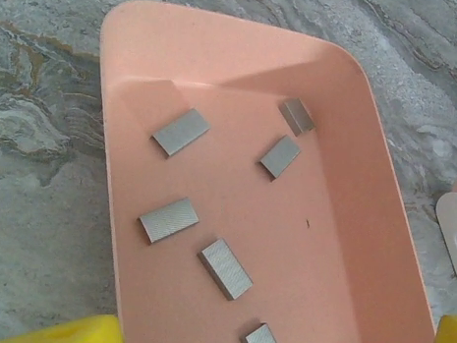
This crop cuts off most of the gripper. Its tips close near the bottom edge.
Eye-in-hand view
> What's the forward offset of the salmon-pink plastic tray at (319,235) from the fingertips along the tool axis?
10.9 centimeters
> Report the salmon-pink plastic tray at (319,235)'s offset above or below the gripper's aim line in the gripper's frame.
Down: 3.9 centimeters
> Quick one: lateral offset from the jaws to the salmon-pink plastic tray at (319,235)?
Right: 2.3 centimeters
